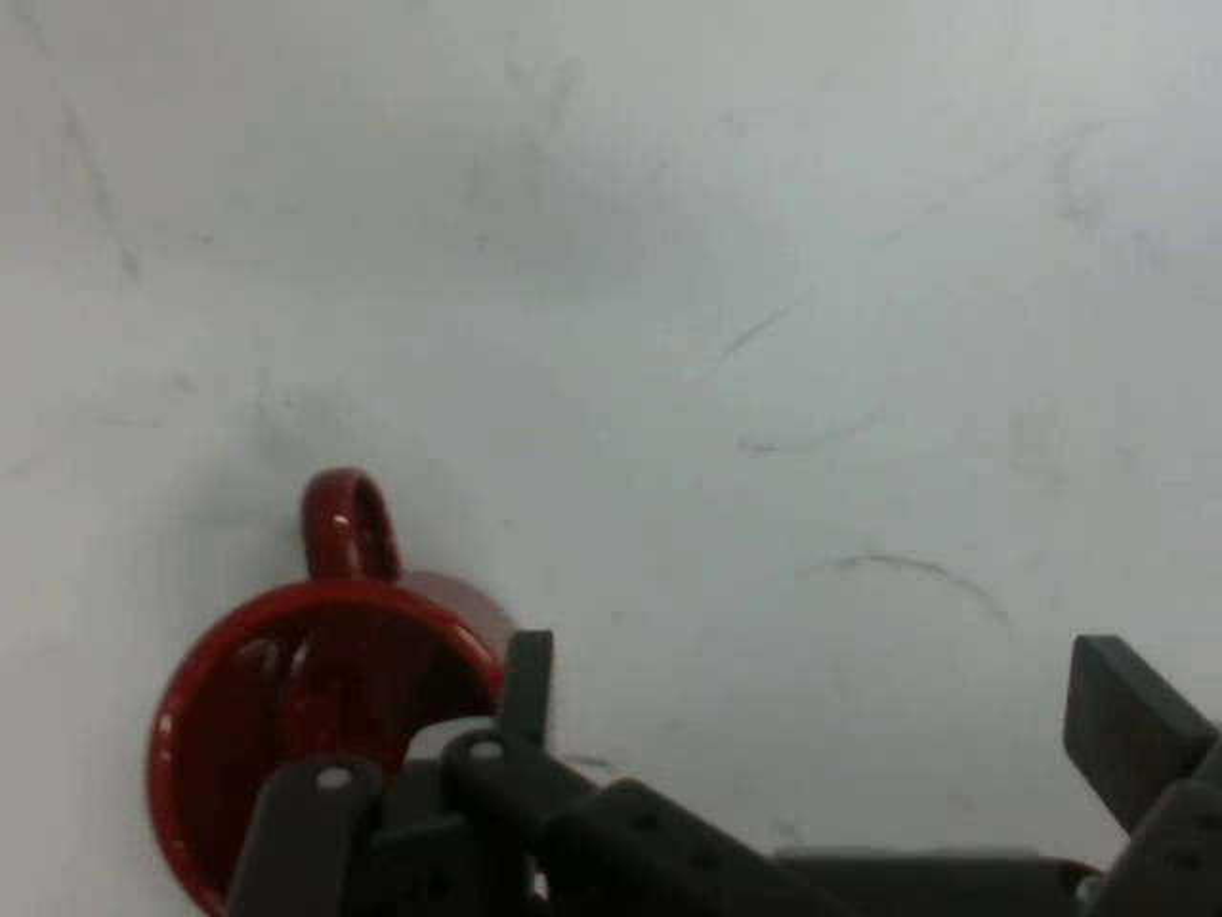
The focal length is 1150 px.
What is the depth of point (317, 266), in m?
0.386
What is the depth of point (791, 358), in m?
0.384
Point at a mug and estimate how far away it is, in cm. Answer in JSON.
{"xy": [346, 660], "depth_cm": 38.3}
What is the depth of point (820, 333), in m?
0.384
